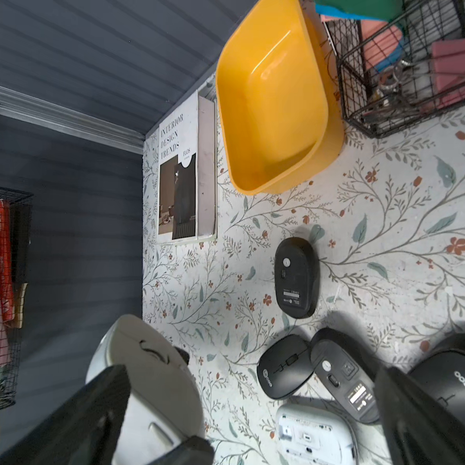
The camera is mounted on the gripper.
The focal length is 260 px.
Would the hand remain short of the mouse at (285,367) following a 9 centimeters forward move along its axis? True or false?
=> True.
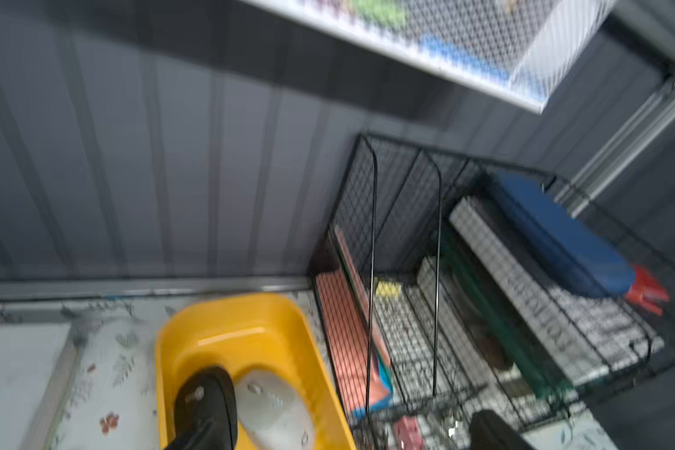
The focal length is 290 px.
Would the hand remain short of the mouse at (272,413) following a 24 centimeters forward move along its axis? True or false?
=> False.
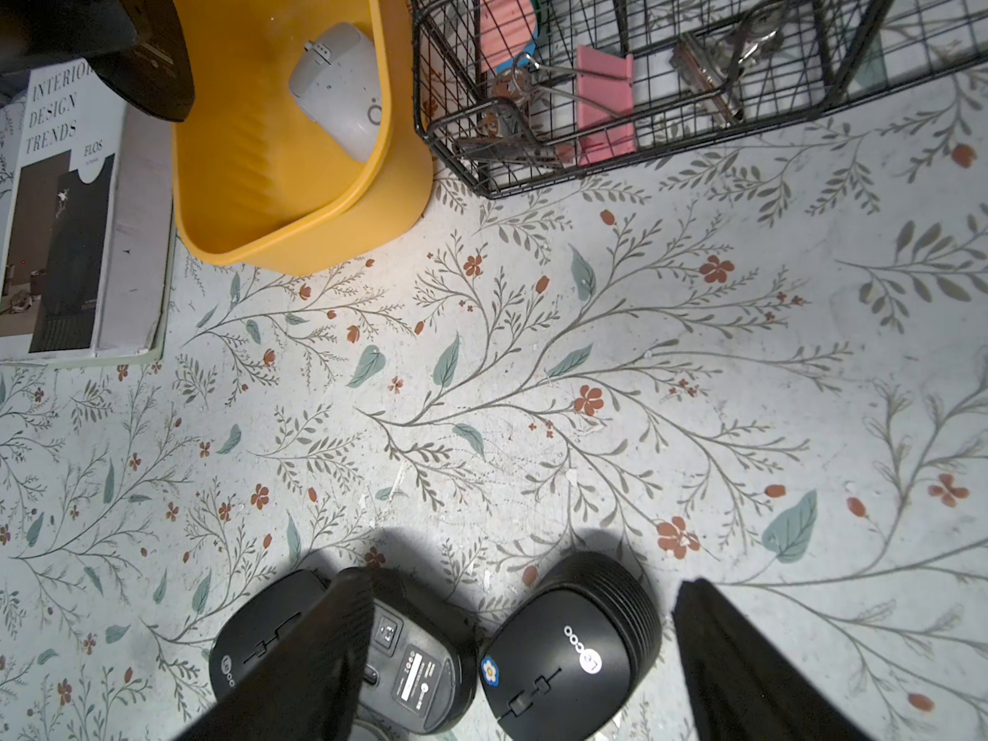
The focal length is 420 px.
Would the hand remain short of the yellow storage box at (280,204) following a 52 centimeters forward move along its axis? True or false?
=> False.
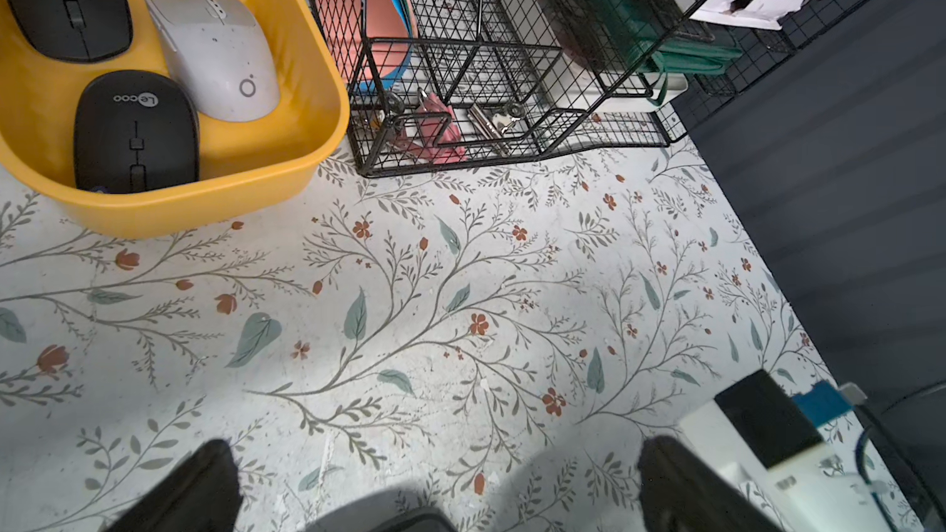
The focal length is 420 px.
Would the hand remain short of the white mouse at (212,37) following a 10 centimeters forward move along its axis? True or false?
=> True.
